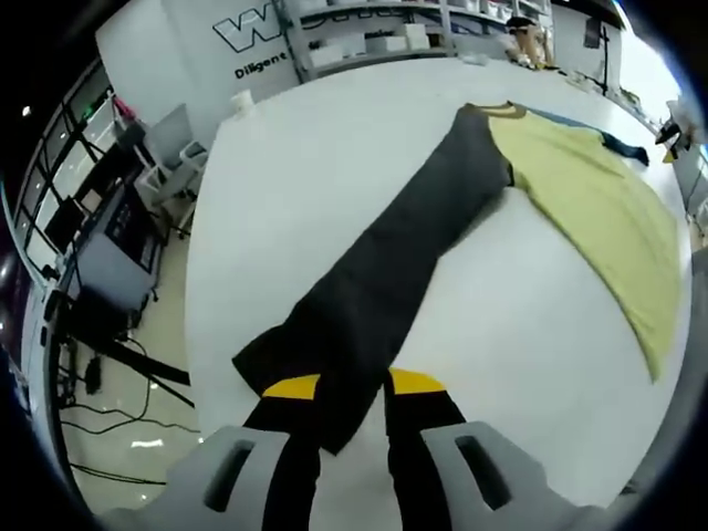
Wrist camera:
nearer the camera? pixel column 329, row 458 or the white worktop @ column 300, row 165
Tell me briefly.

The closer one is pixel column 329, row 458.

How far is pixel column 499, row 131 from me, looking through this camera? Round it. Tell me briefly.

The depth is 0.25 meters.

Guess how far pixel column 260, row 73 is from the lens. Round it. Tell me briefly.

1.59 meters.

